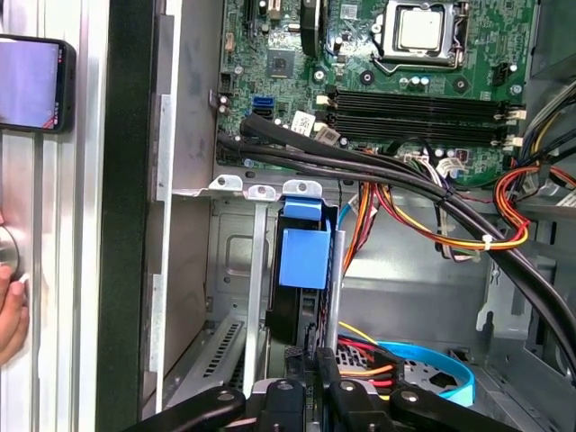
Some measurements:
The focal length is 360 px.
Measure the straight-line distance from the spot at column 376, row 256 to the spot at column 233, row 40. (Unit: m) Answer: About 0.222 m.
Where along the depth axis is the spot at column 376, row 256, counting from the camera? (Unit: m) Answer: Maybe 0.320 m.
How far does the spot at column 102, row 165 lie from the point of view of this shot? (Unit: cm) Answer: Maybe 14.7 cm.
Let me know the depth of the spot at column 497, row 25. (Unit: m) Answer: 0.284 m from the camera.
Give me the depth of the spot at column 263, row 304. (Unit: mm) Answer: That's 172 mm.
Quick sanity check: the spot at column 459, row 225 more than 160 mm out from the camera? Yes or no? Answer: Yes.
